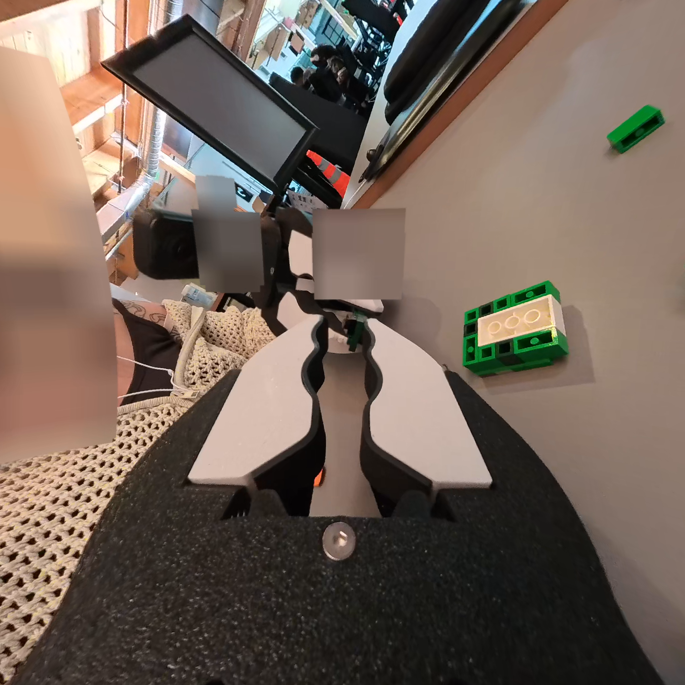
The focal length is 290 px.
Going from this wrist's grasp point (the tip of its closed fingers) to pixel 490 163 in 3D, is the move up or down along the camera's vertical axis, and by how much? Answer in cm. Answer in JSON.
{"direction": "up", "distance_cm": 13.2}

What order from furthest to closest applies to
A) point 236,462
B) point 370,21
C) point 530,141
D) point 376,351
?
1. point 370,21
2. point 530,141
3. point 376,351
4. point 236,462

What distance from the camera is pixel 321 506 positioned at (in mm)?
204

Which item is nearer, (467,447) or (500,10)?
(467,447)

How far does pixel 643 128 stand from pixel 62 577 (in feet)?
1.338

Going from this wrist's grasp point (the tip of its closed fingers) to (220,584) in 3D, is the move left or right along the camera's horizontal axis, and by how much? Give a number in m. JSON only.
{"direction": "left", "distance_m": 0.019}

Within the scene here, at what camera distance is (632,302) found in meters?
0.109

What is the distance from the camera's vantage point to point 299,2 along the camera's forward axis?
15.925 feet

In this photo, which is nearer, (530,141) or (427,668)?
(427,668)

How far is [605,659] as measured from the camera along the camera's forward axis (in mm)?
38

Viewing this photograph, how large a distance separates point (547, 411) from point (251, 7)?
7.764 m

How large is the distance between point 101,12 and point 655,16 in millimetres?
5754

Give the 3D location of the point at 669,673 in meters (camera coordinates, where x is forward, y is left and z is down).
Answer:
(0.069, -0.079, 0.080)

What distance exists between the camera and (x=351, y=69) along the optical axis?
3.913 meters

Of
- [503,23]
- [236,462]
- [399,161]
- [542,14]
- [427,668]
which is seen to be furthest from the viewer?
[399,161]

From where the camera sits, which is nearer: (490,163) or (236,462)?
(236,462)

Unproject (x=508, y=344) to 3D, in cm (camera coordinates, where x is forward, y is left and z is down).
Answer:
(12.8, -7.4, 0.1)

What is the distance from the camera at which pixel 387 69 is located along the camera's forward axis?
0.842 m

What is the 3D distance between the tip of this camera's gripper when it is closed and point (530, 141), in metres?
0.193

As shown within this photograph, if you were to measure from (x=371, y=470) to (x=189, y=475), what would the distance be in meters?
0.042

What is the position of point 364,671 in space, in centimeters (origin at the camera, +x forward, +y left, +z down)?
(3.7, -0.3, 4.2)

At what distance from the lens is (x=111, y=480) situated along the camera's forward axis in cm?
22.2

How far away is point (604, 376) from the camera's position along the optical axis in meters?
0.106

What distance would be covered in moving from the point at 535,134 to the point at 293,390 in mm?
244

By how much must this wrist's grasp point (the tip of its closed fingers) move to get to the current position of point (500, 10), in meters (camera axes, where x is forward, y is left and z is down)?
(0.125, -0.147, -0.300)

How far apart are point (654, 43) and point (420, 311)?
7.26 inches

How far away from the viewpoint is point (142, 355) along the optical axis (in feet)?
1.104
